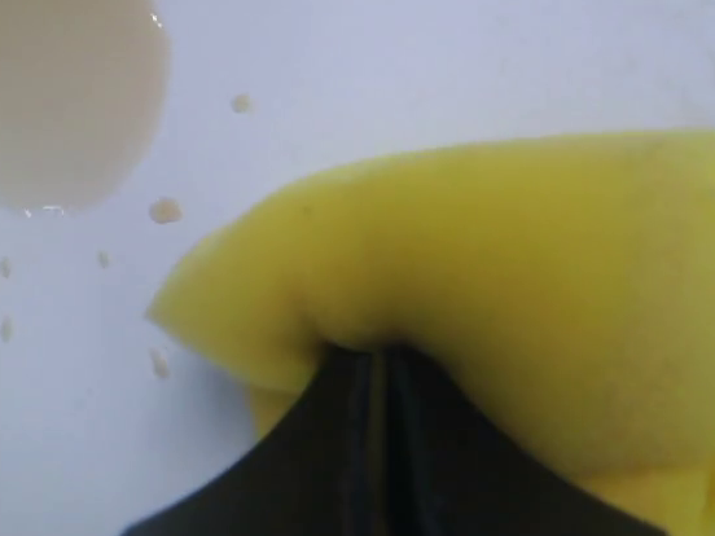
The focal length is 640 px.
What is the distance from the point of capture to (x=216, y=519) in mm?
64

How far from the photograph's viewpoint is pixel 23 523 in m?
0.175

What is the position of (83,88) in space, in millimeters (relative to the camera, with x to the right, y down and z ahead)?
(-69, -45, 161)

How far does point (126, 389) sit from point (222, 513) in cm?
10.7

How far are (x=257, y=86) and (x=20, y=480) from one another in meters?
0.122

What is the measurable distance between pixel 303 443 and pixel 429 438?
16 mm

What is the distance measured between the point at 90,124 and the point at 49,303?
4.8 cm

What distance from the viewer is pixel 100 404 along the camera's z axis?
16.6cm

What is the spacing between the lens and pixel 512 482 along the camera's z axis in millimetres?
72

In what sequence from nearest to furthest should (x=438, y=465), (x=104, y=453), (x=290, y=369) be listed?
(x=438, y=465)
(x=290, y=369)
(x=104, y=453)

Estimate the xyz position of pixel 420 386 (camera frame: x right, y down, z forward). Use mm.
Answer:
(10, 19, 104)

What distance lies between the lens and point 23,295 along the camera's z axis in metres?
0.172

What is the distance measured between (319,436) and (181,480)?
0.088 meters

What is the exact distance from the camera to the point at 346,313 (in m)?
0.129

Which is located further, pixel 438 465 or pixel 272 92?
pixel 272 92

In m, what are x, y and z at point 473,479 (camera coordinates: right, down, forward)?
(0.013, 0.024, 0.073)

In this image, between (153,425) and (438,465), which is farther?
(153,425)

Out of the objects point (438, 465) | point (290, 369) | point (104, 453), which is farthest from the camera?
point (104, 453)

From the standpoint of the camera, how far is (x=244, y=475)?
7.4 cm

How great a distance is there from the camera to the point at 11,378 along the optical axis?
175 millimetres

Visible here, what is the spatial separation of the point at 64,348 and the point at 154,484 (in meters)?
0.042

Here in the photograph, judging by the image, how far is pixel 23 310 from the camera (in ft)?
0.566
